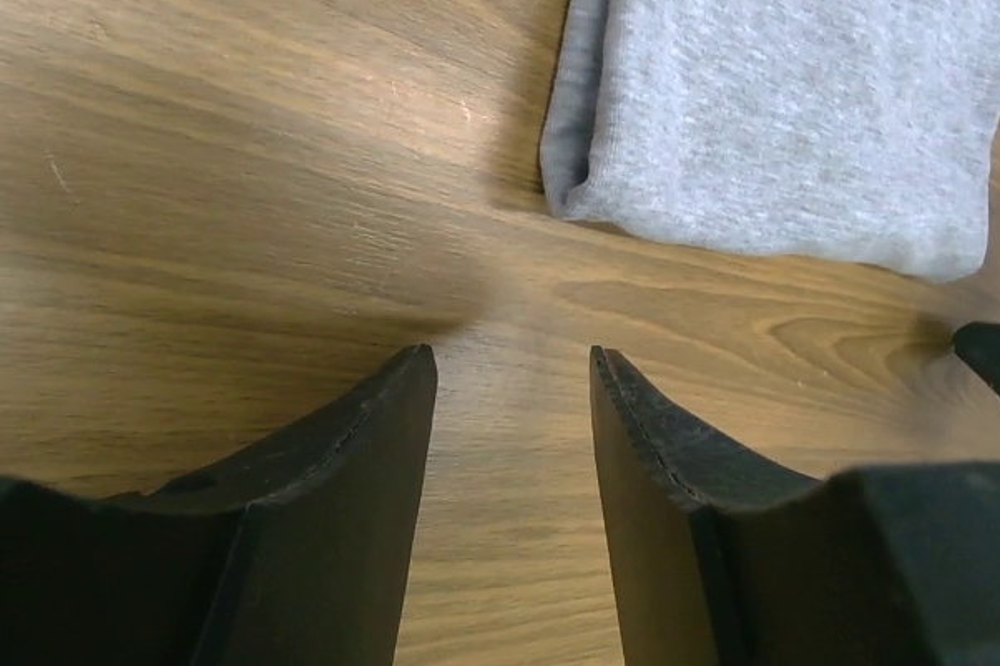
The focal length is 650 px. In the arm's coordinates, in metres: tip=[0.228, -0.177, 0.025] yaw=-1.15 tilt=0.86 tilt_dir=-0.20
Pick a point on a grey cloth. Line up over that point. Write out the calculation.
Grey cloth: at (788, 63)
Where the gripper would land: (475, 343)
Offset right in the image ≈ 0.103 m
Offset up in the image ≈ 0.072 m
Image right, in the arm's axes = (cos(yaw), sin(yaw)) = (cos(-1.15), sin(-1.15)) = (0.408, -0.913)
Image up, in the arm's axes = (-sin(yaw), cos(yaw)) = (0.913, 0.408)
Move = offset right × image right + offset up × image up = 0.103 × (0.408, -0.913) + 0.072 × (0.913, 0.408) = (0.108, -0.065) m
Target = tip + move = (0.228, -0.177) + (0.108, -0.065) = (0.336, -0.242) m
Length of the move = √(0.108² + (-0.065)²) = 0.126 m
Lined up before moving (within 0.02 m)? 0.126 ≥ 0.02, so no
